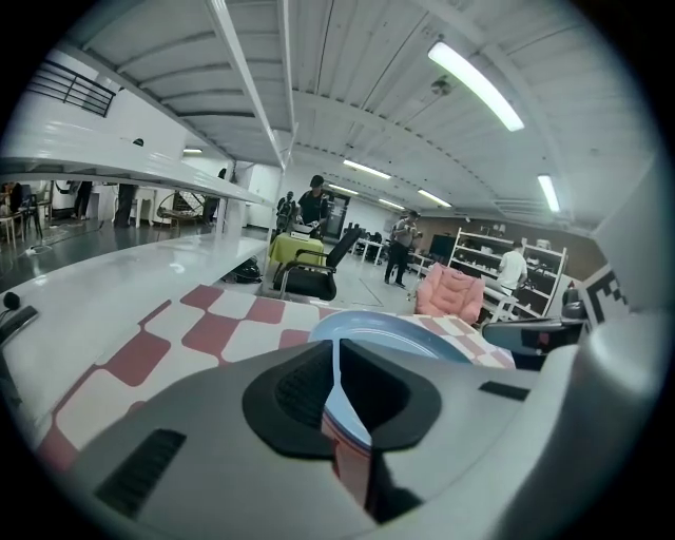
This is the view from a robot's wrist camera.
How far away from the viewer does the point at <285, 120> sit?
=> 1.16 metres.
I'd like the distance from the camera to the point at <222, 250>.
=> 0.96 metres.
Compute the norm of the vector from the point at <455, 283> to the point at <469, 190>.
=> 3.39 metres.
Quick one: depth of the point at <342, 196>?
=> 5.29 metres.
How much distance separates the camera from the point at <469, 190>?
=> 3.13 metres.
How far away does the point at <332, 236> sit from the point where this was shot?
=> 5.59 metres.
